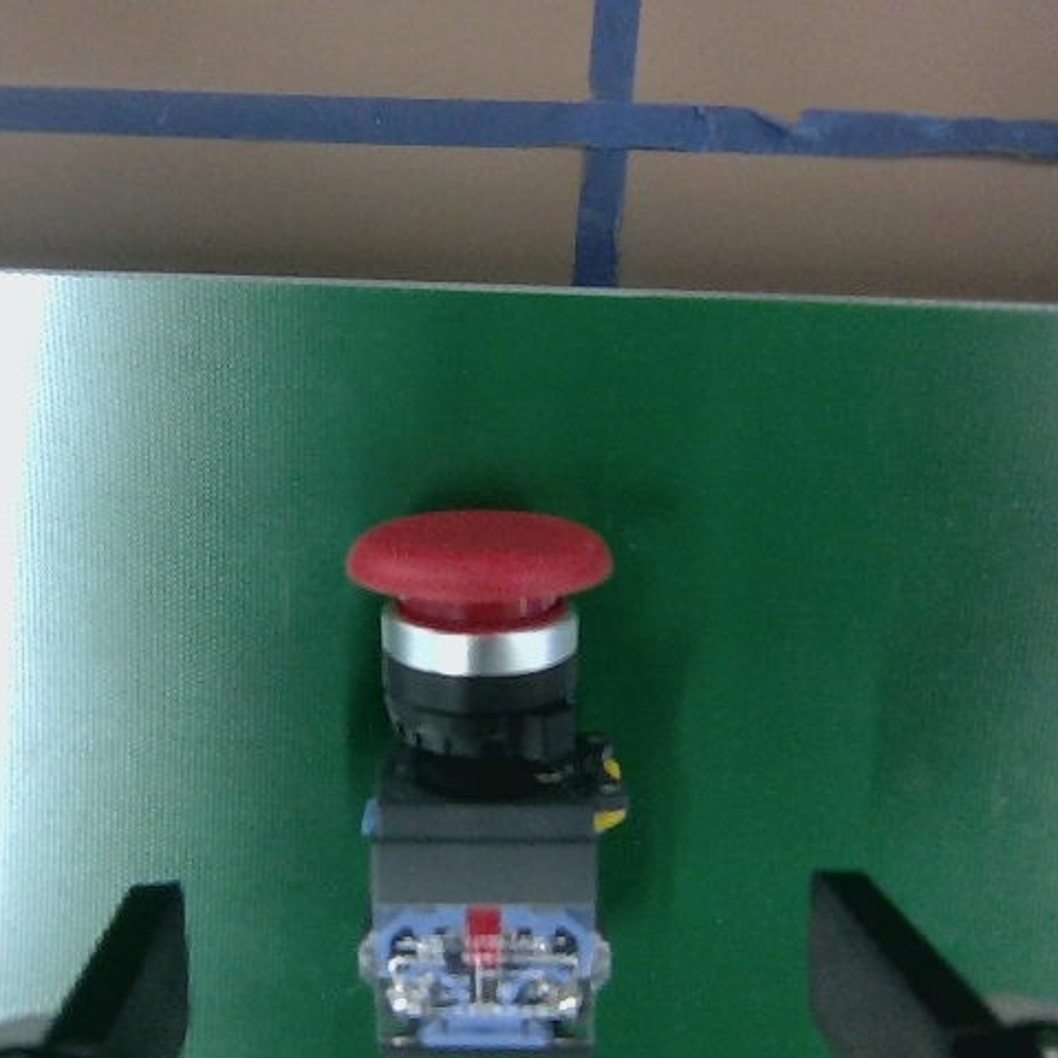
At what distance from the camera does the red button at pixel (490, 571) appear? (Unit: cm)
15.1cm.
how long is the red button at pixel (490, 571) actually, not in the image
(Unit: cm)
4.0cm.
